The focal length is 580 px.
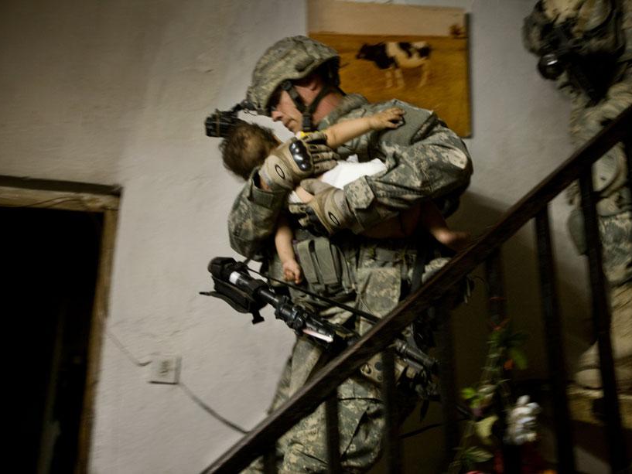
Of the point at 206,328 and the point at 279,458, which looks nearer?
the point at 279,458

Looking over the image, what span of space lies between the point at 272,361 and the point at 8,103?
1464 millimetres

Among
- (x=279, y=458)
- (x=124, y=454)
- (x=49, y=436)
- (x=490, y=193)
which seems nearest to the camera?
(x=279, y=458)

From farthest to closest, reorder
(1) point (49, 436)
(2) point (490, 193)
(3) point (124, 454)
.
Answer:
(1) point (49, 436) > (2) point (490, 193) > (3) point (124, 454)

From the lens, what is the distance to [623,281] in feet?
6.25

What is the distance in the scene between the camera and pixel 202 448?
2189mm

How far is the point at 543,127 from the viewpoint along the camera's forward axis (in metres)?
2.64

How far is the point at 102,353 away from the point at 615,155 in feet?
6.44

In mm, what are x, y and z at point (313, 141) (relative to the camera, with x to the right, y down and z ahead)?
(-7, -277, 1690)

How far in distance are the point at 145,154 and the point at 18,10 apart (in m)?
0.78

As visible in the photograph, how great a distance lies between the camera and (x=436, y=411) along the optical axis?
233 centimetres

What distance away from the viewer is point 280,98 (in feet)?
6.23

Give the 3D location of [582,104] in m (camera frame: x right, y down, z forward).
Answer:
(1.10, -0.55, 2.40)

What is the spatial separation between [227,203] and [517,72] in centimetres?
146

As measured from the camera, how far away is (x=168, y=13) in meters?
2.50

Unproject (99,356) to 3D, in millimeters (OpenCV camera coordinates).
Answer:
(-824, 453, 2207)

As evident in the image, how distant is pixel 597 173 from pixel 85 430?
2029mm

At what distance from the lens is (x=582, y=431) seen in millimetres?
2231

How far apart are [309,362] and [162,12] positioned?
1.67m

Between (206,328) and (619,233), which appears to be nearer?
(619,233)

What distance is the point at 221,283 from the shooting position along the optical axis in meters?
1.80

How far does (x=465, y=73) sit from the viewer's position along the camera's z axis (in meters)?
2.60

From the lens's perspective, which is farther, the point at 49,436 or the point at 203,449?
the point at 49,436
